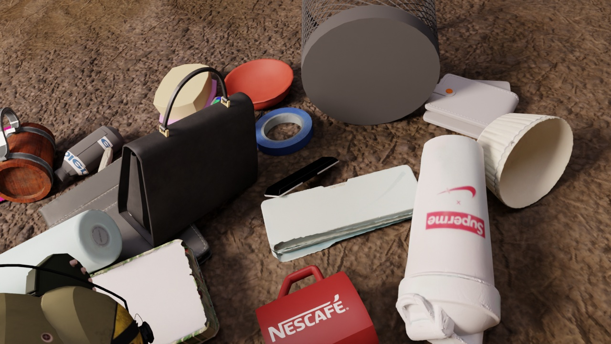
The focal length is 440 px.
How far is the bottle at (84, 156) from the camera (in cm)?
69.1
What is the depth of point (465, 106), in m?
0.632
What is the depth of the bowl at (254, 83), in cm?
74.8
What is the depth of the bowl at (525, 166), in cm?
52.9
